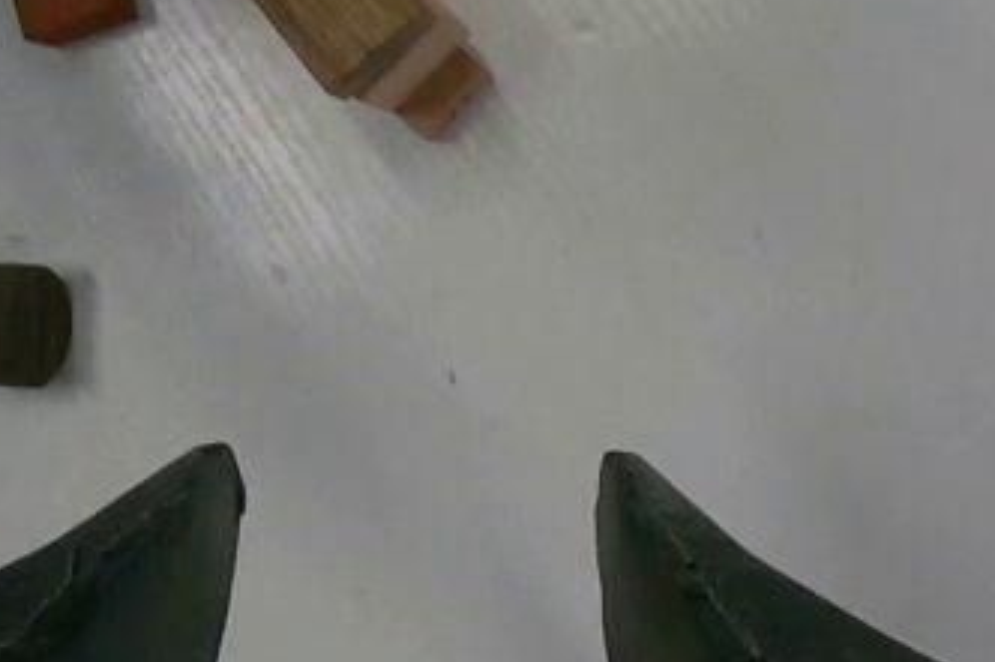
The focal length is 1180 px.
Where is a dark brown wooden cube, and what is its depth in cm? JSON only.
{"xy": [7, 307], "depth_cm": 33.2}
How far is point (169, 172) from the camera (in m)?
0.34
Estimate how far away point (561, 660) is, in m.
0.33
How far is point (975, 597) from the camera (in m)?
0.30
